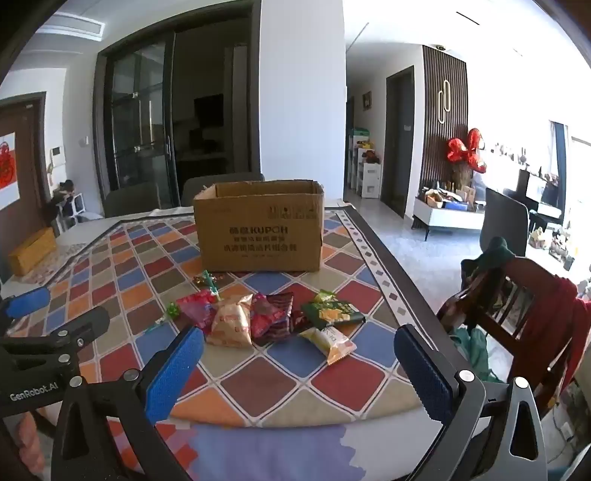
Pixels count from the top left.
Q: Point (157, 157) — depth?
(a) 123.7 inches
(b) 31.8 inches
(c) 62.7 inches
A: c
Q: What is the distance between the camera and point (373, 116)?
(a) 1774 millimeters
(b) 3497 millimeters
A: b
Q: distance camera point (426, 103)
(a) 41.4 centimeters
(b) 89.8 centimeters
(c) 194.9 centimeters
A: c
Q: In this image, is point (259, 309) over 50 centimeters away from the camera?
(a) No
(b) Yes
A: a
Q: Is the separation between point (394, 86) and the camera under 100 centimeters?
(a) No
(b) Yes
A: a
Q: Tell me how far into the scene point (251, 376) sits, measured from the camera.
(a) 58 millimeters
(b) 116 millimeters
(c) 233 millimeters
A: c
